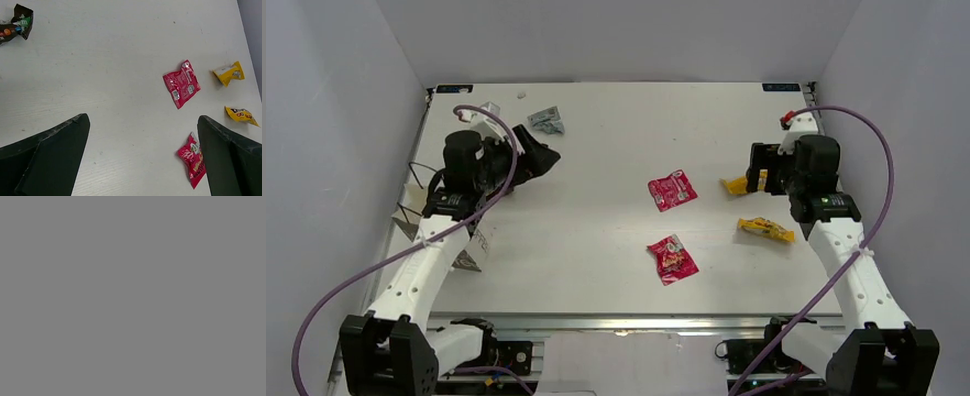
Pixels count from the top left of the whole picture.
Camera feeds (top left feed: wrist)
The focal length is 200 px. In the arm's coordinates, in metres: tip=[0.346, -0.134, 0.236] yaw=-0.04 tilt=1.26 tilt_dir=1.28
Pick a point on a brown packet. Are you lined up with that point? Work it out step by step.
Brown packet: at (11, 24)
Going straight down, the gripper lands at: (64, 138)
Error right in the image ≈ -0.097 m
Error up in the image ≈ 0.143 m
Image right, in the arm's axes = (cos(yaw), sin(yaw)) = (cos(-0.04), sin(-0.04)) = (0.999, -0.040)
Image up, in the arm's axes = (-sin(yaw), cos(yaw)) = (0.040, 0.999)
Move = error right × image right + error up × image up = -0.097 × (0.999, -0.040) + 0.143 × (0.040, 0.999) = (-0.091, 0.147) m
Goal = tip + move = (0.346, -0.134) + (-0.091, 0.147) = (0.255, 0.013) m
Length of the move = √((-0.091)² + 0.147²) = 0.173 m
Lined up (within 0.02 m)? 0.173 ≥ 0.02, so no
